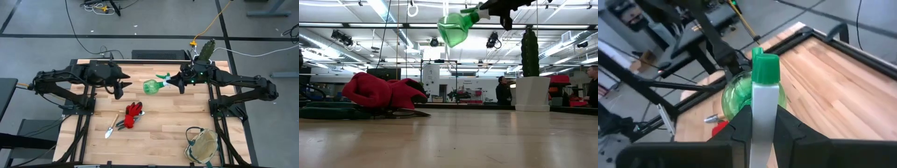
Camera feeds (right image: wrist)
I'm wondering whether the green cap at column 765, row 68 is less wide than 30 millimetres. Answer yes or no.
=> yes
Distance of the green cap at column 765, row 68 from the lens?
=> That's 0.082 metres.
